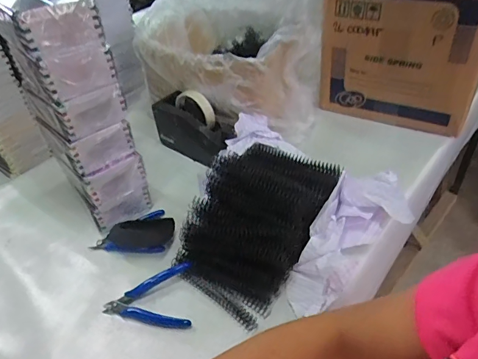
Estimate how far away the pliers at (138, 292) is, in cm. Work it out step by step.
Edge pixels: (102, 312), (189, 263)
Real size across the line of sight: about 13.5 cm
Size in the image = sqrt((189 - 102)^2 + (312 - 263)^2) = 100 px
Focal length: about 390 px
Distance from the camera = focal length * real size / size in the image = 390 * 13.5 / 100 = 52.6 cm
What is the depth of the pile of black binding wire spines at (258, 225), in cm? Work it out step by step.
Edge pixels: (331, 164), (247, 330)
Real size across the line of sight: about 28.1 cm
Size in the image = sqrt((331 - 247)^2 + (330 - 164)^2) = 186 px
Distance from the camera = focal length * real size / size in the image = 390 * 28.1 / 186 = 58.9 cm
